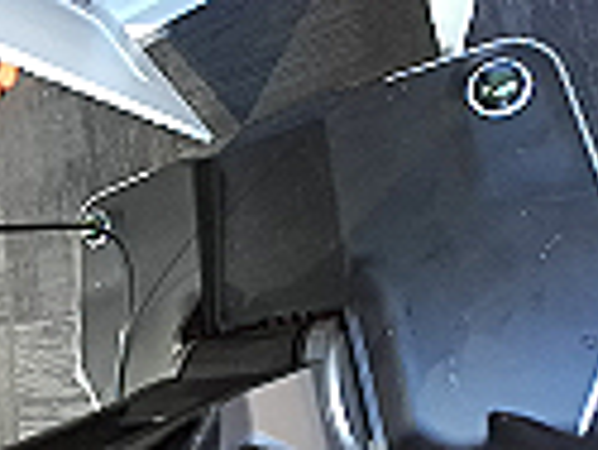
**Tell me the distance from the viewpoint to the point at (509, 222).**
0.388 m

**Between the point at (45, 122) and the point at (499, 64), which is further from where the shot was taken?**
the point at (45, 122)

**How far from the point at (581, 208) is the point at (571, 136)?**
0.066 m

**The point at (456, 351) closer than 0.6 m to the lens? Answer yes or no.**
yes

